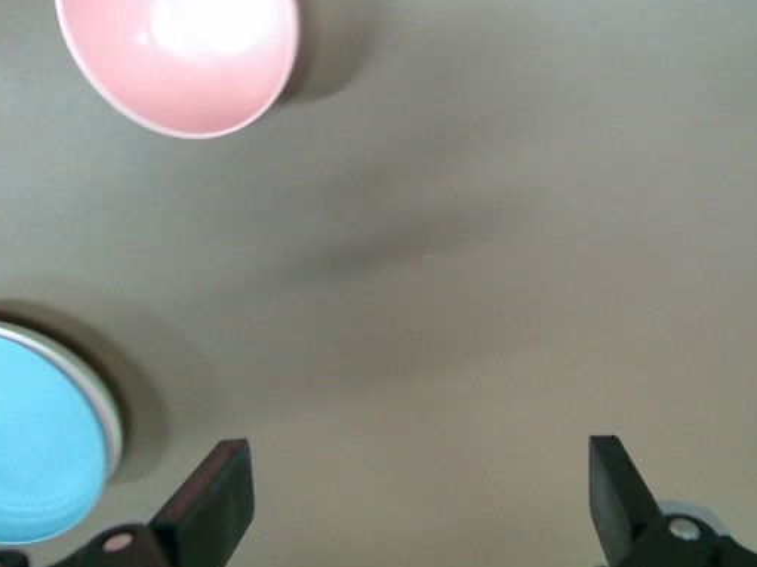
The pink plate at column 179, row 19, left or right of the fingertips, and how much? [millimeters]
167 millimetres left.
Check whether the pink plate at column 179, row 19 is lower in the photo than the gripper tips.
No.
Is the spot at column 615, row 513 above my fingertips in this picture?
No.
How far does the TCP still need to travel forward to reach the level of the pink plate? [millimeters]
223 millimetres.
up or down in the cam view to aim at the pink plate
Up.
